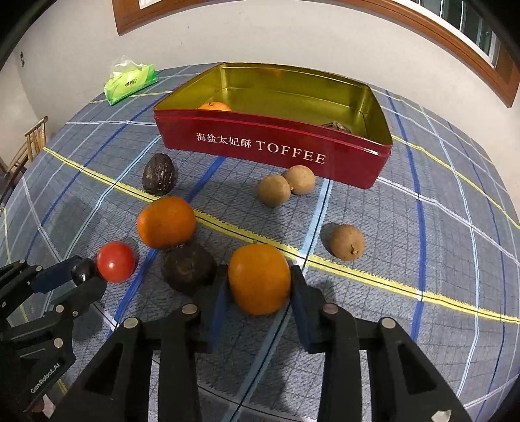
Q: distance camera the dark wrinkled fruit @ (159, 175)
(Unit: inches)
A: about 6 in
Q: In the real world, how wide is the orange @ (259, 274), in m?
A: about 0.03 m
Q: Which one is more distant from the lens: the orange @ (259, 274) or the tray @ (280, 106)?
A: the tray
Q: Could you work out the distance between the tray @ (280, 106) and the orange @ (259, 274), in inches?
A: about 9 in
